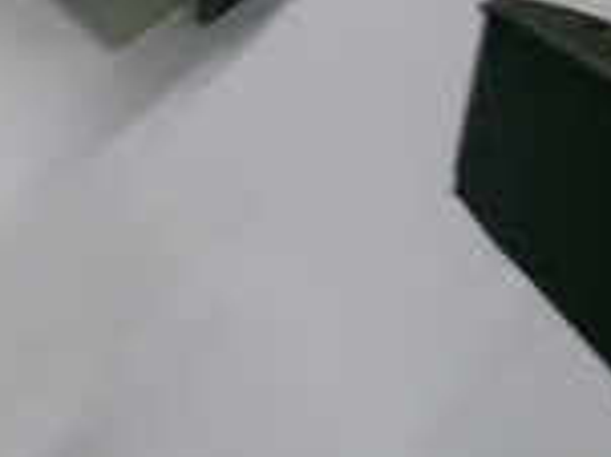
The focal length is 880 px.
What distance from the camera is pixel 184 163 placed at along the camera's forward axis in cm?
22.2

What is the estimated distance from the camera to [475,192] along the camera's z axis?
0.404 ft

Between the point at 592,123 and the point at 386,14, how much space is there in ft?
0.554

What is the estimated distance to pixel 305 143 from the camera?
0.234 meters

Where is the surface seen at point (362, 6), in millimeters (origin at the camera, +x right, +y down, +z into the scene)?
(16, -64, 259)

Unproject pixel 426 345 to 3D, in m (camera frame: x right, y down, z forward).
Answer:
(0.026, 0.026, 0.219)

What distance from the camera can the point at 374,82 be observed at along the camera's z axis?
248 mm

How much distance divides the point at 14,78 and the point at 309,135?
0.079m

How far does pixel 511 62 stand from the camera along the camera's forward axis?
0.109 meters

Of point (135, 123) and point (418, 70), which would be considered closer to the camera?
point (135, 123)

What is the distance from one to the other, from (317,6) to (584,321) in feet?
0.560

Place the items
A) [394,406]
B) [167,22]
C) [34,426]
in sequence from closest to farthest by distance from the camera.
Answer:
[34,426] < [394,406] < [167,22]

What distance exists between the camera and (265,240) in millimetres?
219

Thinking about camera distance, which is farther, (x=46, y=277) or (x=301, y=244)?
(x=301, y=244)

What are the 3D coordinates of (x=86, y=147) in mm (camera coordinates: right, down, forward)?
(-55, -20, 217)

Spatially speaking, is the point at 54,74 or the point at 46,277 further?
the point at 54,74

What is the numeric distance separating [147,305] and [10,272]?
33mm

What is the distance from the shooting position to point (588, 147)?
0.326ft

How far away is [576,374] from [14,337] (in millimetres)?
129

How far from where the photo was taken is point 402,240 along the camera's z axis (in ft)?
0.752

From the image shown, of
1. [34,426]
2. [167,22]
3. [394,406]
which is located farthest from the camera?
[167,22]

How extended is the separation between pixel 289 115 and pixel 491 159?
0.407 ft

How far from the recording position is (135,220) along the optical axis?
0.697ft
